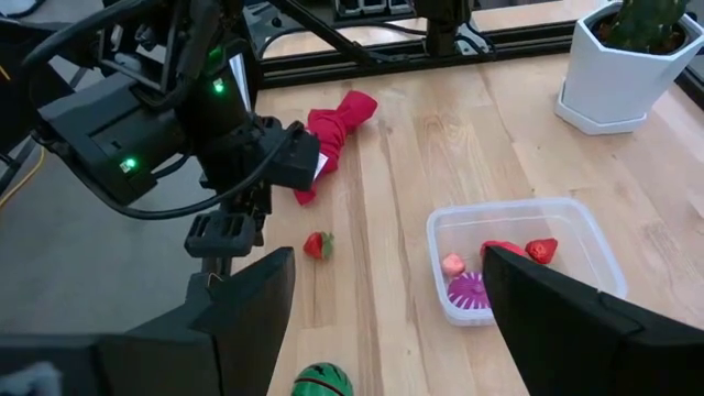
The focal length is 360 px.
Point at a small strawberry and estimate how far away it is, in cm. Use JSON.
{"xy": [319, 242], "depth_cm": 45.1}
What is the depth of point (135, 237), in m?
1.511
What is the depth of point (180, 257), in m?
1.424
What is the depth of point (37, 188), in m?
1.735
